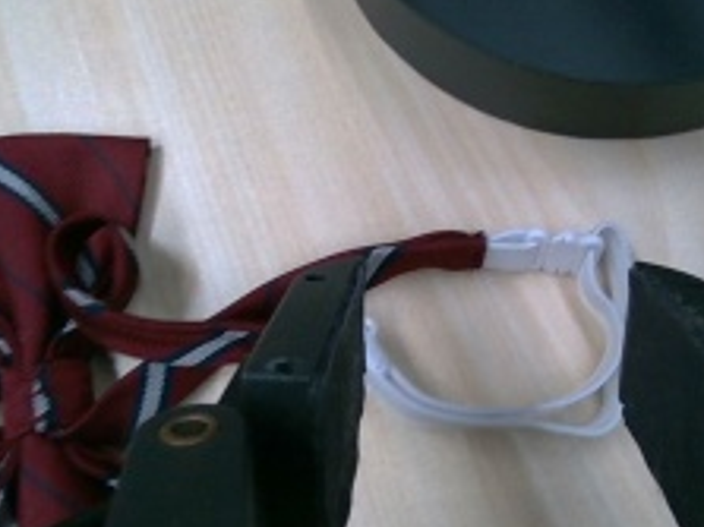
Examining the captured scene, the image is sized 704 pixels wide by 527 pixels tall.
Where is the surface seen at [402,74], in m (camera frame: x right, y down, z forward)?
(0.014, -0.050, 0.180)

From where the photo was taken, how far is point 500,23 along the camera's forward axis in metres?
0.178

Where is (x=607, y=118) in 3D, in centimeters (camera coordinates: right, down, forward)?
(6.1, -3.5, 15.8)

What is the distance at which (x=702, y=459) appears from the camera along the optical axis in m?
0.074

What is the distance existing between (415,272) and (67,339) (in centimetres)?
8.0

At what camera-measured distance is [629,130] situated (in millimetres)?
163

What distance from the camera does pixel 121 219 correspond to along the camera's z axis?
0.177m

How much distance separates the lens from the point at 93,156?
17.8 cm

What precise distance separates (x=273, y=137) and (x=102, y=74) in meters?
0.050

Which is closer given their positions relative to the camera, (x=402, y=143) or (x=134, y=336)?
(x=134, y=336)

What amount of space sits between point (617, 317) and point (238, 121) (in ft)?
0.354

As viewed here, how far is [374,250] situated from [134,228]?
0.206 feet

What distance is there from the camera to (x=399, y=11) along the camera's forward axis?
0.516 feet

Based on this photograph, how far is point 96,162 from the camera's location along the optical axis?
177mm

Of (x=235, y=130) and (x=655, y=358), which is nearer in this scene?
(x=655, y=358)

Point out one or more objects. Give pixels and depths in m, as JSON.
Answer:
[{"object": "white clasp", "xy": [535, 250], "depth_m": 0.161}, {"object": "knot", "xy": [86, 276], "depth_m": 0.170}]

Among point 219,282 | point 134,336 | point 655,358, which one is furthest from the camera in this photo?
point 219,282

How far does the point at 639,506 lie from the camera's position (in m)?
0.150
